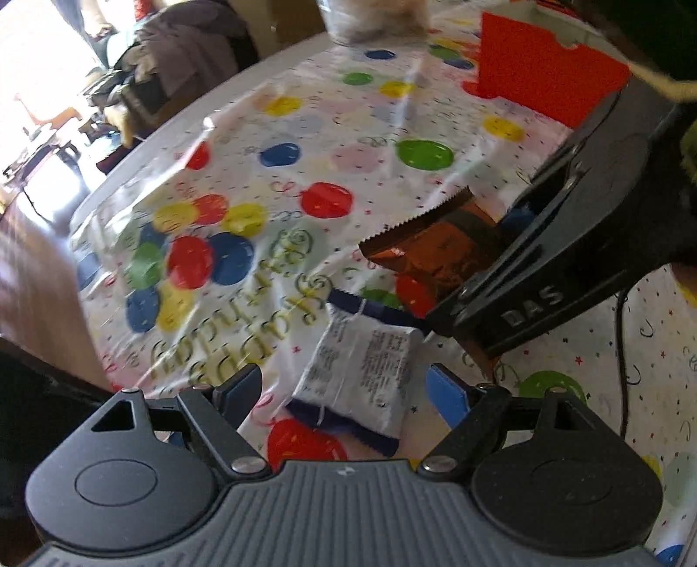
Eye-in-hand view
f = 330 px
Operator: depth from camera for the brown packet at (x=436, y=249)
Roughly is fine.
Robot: Around 160 mm.
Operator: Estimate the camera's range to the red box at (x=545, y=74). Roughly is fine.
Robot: The red box at (x=545, y=74) sits about 254 mm away.
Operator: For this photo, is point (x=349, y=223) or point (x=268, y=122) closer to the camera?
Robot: point (x=349, y=223)
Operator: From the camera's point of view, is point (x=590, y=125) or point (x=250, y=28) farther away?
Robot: Point (x=250, y=28) is more distant.
